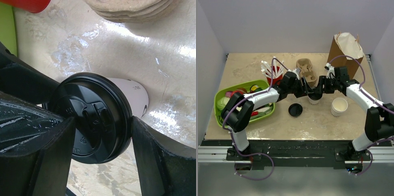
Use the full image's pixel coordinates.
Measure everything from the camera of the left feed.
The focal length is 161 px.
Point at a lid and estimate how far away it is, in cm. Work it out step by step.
Pixel: (92, 118)
Edge pixels: (70, 76), (115, 157)
Span in pixels = √((115 − 70)² + (157 − 76)²) = 93 px
True span ≈ 8.5 cm
Distance = focal length × true span ÷ span in pixels = 161 × 8.5 ÷ 93 = 14.7 cm
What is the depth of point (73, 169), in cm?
34.3
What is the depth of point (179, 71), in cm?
21.0
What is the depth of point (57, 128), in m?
0.109
